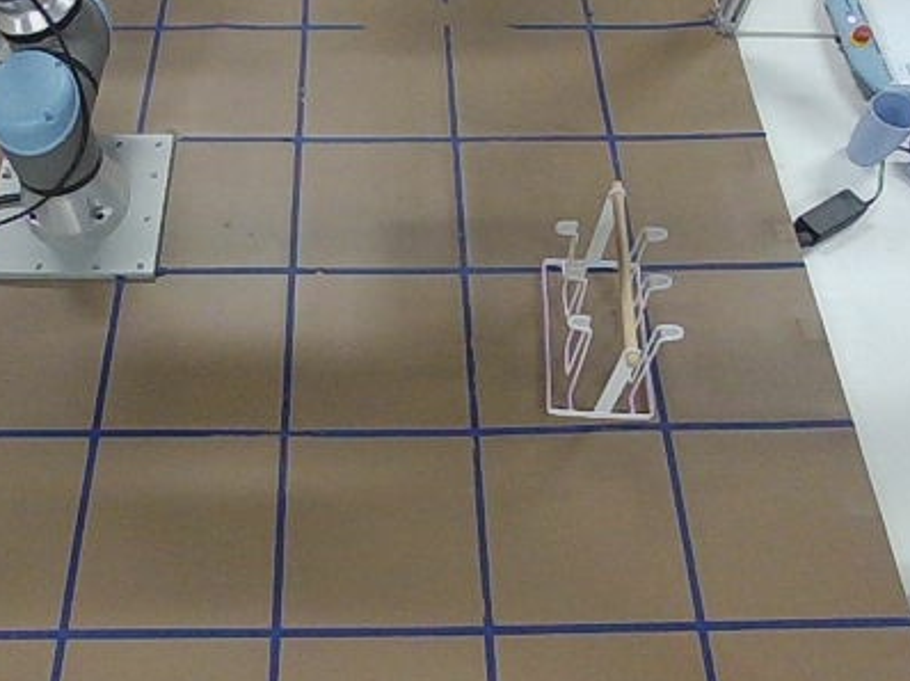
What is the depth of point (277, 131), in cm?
130.3
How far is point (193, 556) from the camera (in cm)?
98.7
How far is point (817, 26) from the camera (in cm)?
151.7
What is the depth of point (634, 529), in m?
0.999
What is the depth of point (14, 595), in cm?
96.6
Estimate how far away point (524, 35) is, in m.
1.400
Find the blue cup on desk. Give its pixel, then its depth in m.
(892, 117), 1.312 m
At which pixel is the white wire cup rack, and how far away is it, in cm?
(600, 343), 111.8 cm
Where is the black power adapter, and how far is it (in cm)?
(847, 206), 129.9 cm
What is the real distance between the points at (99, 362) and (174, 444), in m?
0.162
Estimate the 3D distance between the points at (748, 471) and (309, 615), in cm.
55.6
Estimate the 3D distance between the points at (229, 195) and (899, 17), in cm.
122.8
